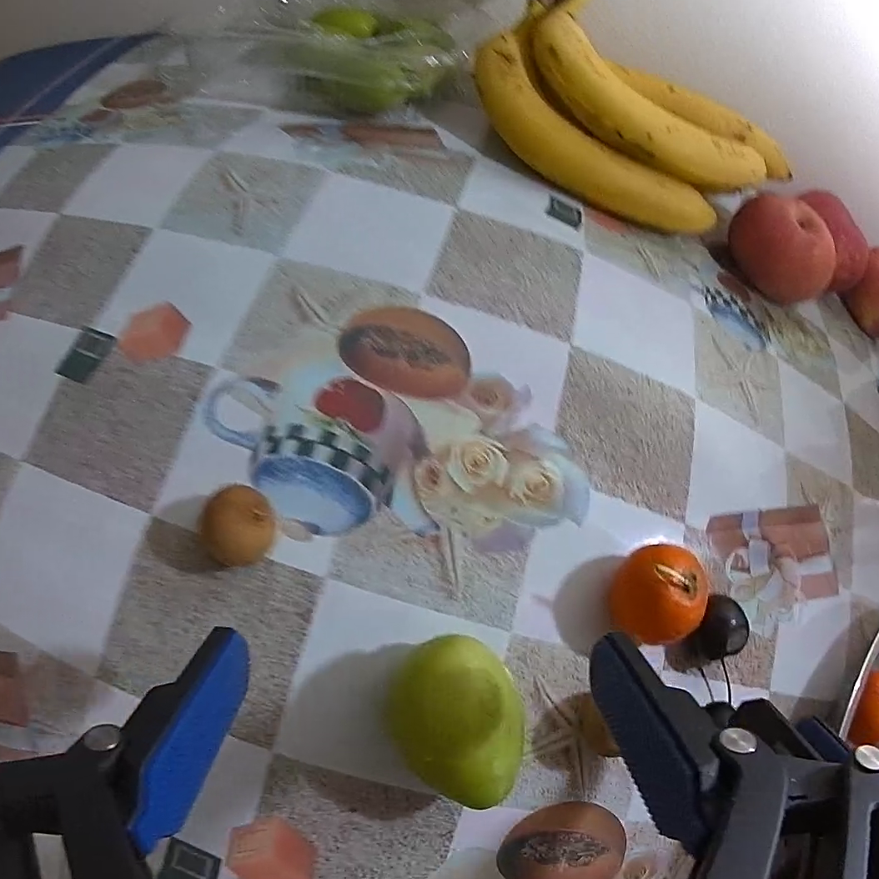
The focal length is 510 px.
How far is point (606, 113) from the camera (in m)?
0.199
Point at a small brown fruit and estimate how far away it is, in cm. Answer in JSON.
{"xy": [238, 525], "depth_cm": 14.4}
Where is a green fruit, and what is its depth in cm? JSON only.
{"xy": [459, 720], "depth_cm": 12.4}
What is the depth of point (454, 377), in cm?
19.3
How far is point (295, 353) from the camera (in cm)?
18.7
